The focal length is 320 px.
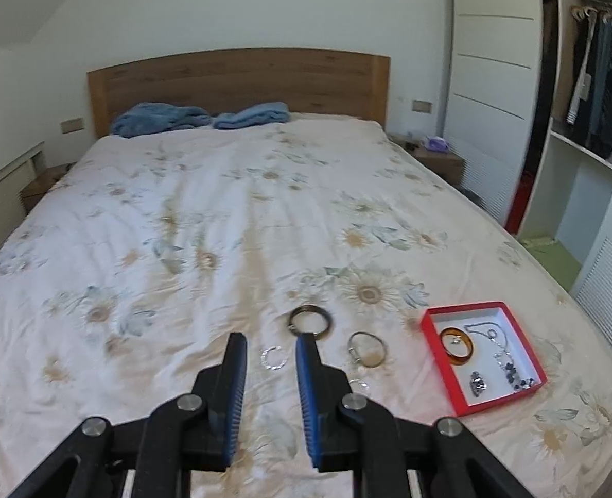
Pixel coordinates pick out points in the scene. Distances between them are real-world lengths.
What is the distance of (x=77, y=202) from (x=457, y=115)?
2253 millimetres

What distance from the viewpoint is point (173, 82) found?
1529mm

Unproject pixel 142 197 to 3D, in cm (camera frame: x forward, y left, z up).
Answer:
(92.6, 53.0, 17.2)

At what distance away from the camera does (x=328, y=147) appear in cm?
139.8

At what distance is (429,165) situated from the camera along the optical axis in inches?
72.89

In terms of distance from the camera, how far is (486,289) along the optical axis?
0.631m

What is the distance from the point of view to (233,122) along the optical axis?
4.751ft

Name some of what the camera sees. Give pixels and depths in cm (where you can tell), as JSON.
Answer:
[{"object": "thin gold bangle", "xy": [367, 349]}, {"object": "nightstand", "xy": [431, 154], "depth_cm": 188.8}, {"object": "dark bangle", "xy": [311, 318]}, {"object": "small clear bracelet", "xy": [274, 358]}, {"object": "red jewelry box", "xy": [442, 357], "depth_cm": 46.1}, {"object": "white wardrobe", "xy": [585, 118]}]

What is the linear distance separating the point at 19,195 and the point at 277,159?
1.558 meters

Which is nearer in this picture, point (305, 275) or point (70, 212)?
point (305, 275)

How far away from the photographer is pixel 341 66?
1707mm

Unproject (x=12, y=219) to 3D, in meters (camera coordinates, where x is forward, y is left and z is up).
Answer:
(1.202, 1.639, 0.186)

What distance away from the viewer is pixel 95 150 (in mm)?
1241

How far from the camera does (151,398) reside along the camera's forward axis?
37.5 centimetres

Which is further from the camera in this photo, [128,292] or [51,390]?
[128,292]

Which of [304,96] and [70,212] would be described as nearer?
[70,212]

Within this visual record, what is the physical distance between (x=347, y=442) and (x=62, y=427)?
1.568 ft

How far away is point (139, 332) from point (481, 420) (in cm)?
58.3
